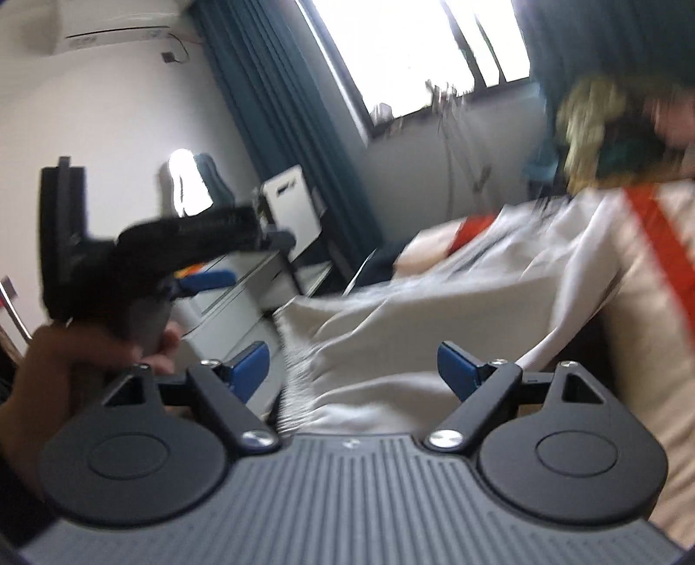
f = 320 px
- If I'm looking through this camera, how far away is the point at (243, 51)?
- The point at (243, 51) has a depth from the camera of 1738 millimeters.
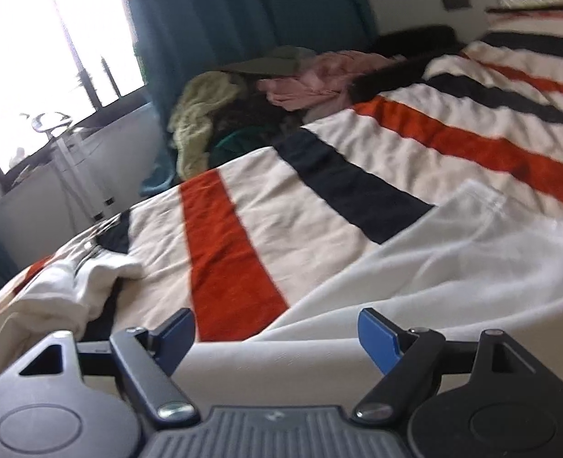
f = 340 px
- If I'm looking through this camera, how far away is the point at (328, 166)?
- The point at (328, 166) has a depth from the camera of 570 millimeters.
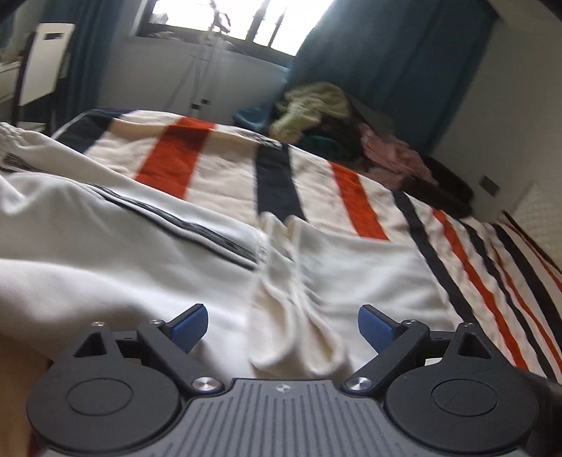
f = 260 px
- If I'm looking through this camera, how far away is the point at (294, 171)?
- The point at (294, 171) has a depth from the camera of 617 millimeters.
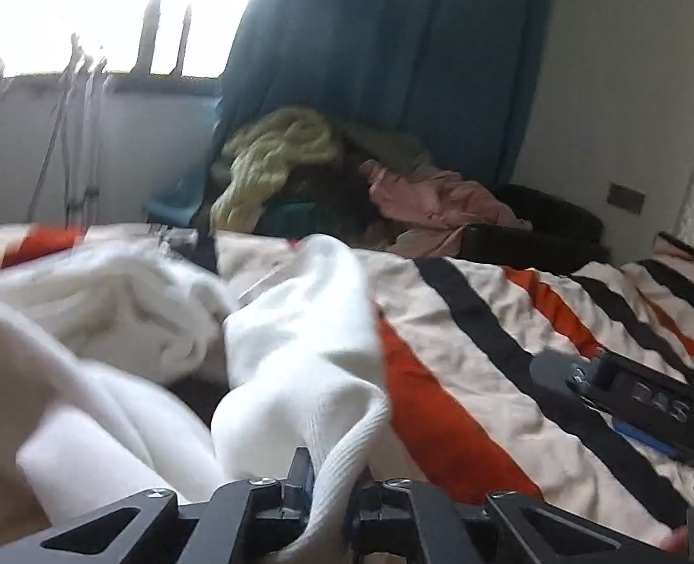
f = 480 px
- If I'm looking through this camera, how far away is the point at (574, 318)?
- The point at (574, 318) has a depth from the camera of 809 millimeters.
